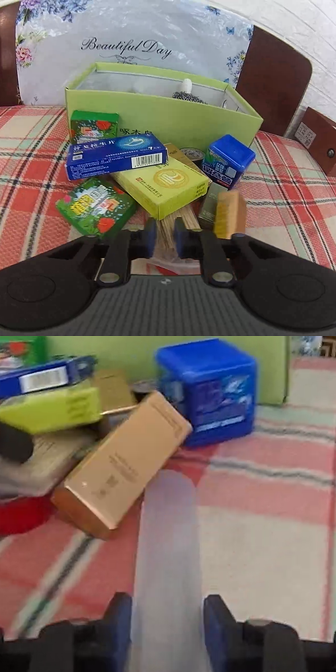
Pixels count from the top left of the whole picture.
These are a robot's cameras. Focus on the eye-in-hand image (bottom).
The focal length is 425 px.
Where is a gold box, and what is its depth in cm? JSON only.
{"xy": [121, 465], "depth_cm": 21.6}
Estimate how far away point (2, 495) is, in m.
0.216
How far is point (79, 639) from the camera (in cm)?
9.6
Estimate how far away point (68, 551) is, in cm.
21.0
